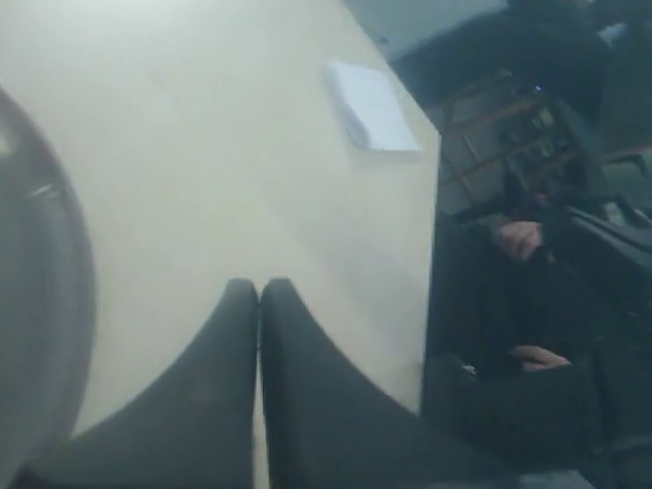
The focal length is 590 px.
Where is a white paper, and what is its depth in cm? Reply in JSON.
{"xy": [371, 106], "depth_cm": 62.9}
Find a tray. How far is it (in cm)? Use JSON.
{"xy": [13, 275], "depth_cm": 27.8}
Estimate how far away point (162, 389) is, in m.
0.075
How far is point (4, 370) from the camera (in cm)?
25.6
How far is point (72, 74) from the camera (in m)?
0.363
